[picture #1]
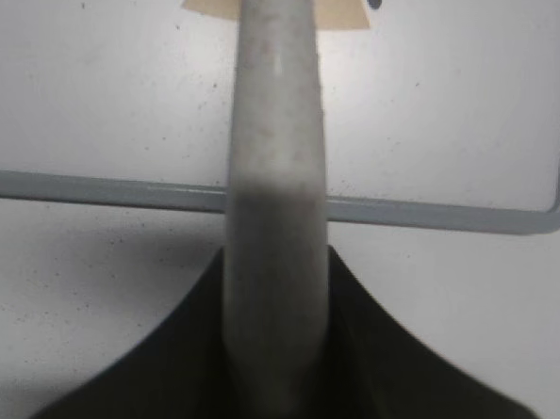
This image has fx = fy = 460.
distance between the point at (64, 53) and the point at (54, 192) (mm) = 44
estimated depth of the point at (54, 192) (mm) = 150
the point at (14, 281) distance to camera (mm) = 160
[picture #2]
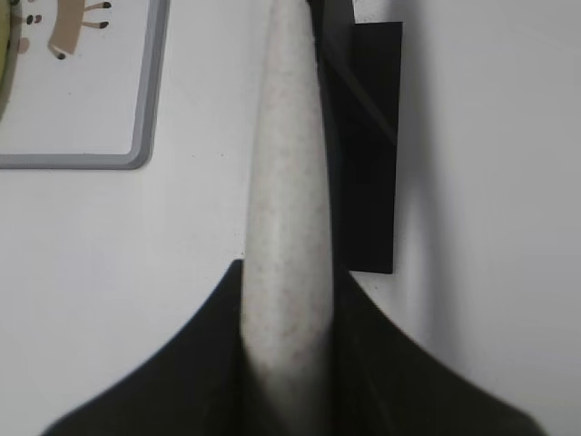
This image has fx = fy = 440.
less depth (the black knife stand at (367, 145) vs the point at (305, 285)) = point at (305, 285)
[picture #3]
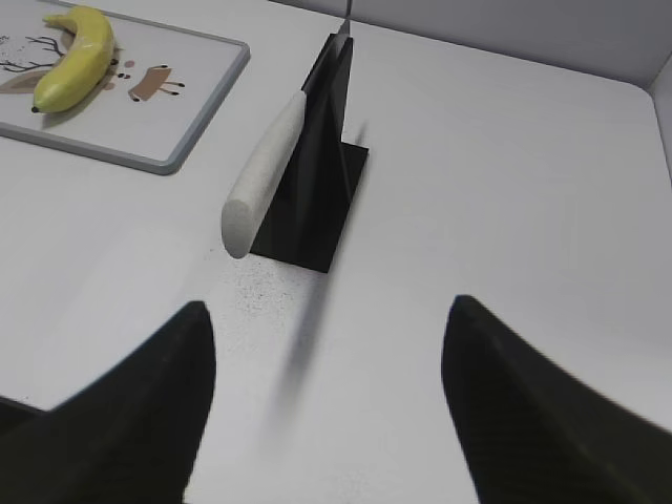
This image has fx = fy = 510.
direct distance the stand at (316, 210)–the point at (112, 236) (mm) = 169
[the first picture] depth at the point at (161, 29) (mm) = 145
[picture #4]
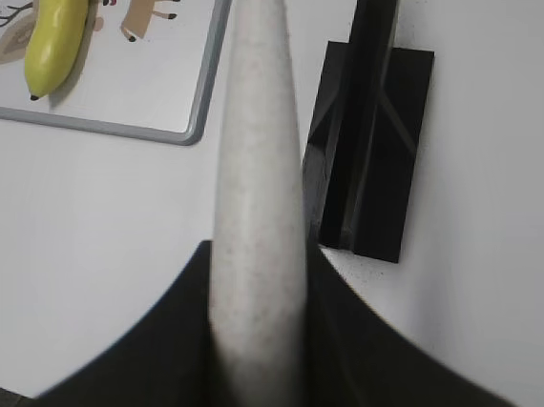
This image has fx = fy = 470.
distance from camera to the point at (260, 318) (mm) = 87
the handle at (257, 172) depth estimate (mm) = 93
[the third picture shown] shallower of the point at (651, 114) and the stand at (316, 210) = stand at (316, 210)
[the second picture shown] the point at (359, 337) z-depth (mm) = 80
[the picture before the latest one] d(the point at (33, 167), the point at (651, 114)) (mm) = 646
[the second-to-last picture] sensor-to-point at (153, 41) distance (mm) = 586
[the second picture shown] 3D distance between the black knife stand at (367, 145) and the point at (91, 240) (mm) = 192
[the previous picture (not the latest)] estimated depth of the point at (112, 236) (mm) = 423
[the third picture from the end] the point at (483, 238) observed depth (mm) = 250
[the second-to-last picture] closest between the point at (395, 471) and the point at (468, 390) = point at (468, 390)
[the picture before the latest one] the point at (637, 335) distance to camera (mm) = 408
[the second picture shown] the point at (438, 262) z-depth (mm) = 253
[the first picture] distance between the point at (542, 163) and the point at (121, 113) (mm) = 139
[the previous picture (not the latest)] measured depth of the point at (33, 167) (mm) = 462
